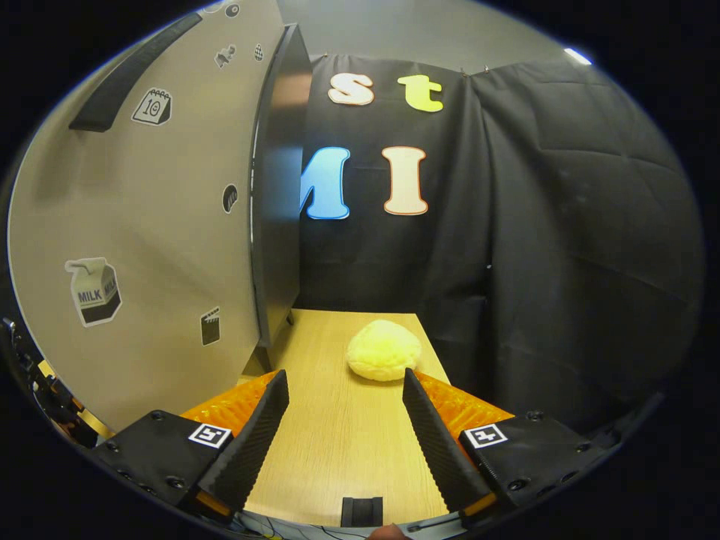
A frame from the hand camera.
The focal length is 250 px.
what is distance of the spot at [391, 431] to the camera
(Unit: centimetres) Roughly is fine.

around 30 cm

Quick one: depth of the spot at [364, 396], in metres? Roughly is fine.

around 0.39 m

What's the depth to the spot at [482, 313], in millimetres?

around 763 mm

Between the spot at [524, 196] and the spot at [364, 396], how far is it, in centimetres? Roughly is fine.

around 77 cm

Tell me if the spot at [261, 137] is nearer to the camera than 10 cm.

no

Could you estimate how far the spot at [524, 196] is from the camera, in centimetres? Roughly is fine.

around 60 cm

